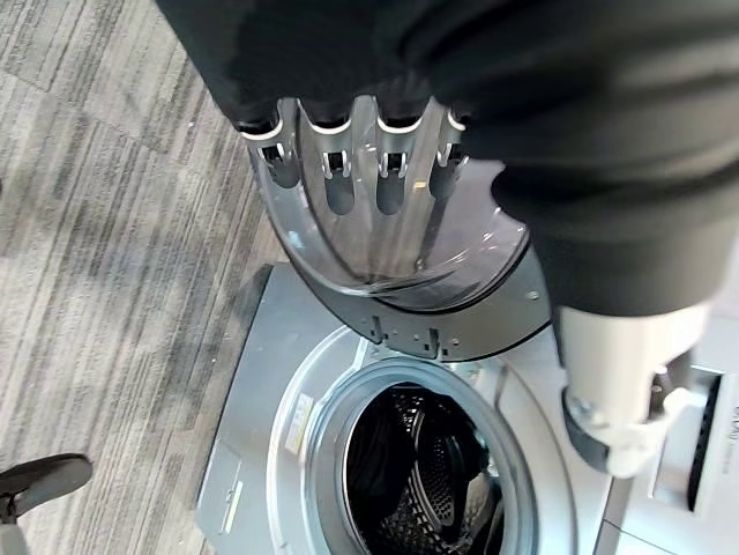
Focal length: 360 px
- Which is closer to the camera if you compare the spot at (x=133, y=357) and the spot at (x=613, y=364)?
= spot at (x=613, y=364)
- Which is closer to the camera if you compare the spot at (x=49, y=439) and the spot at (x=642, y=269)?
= spot at (x=642, y=269)
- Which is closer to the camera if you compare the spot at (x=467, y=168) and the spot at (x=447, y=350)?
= spot at (x=467, y=168)
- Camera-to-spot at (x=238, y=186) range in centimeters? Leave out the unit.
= 68.4
